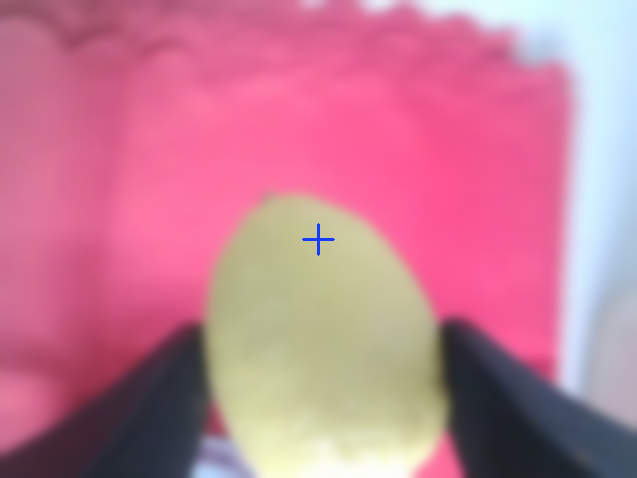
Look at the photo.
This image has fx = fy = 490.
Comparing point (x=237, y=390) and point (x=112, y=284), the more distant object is point (x=112, y=284).
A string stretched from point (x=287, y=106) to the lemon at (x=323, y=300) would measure 19.0 cm.
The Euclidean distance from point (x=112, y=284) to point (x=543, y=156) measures 26.8 cm.
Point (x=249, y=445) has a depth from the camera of 10.4 cm.
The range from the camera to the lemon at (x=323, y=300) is 10.6 cm.
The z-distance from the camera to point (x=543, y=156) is 31.6 cm.
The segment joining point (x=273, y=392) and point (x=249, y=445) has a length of 1.3 cm.
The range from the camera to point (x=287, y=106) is 27.7 cm.
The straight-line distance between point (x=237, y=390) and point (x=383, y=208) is 19.9 cm.
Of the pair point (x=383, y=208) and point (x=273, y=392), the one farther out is point (x=383, y=208).
